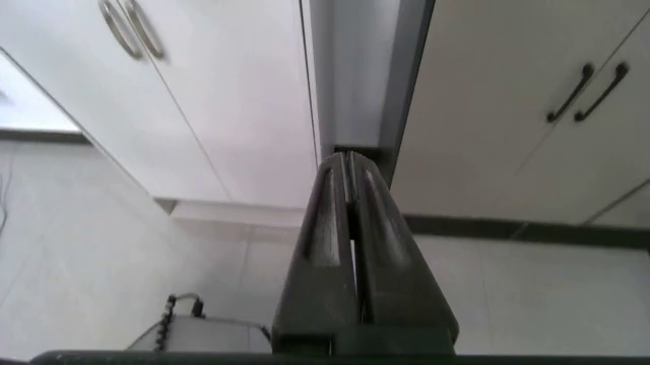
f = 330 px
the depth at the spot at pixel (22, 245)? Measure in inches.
About 40.7 inches.
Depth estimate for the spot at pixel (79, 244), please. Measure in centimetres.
Roughly 103.3 centimetres from the viewpoint.
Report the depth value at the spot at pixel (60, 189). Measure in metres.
The spot at pixel (60, 189) sits about 1.117 metres away.
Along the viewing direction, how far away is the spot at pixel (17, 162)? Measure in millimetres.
Close to 1168 millimetres.
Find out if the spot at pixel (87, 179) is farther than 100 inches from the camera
no
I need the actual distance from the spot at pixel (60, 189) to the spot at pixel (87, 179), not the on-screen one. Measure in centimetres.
It comes to 9.0 centimetres.
